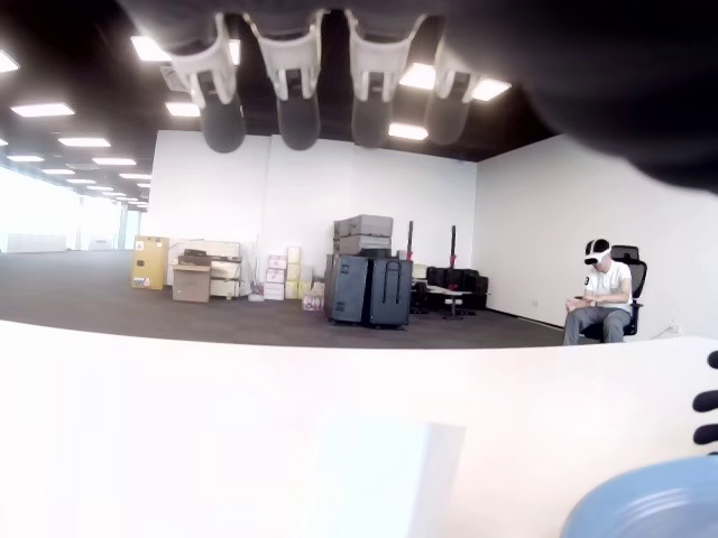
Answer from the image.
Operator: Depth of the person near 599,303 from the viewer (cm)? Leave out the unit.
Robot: 337
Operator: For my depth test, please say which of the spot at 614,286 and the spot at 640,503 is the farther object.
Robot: spot at 614,286
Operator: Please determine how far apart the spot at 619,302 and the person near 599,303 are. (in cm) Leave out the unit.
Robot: 18
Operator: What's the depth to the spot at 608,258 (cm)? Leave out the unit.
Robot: 333
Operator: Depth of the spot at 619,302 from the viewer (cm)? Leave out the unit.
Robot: 329
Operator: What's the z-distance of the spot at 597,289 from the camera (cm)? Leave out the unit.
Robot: 340
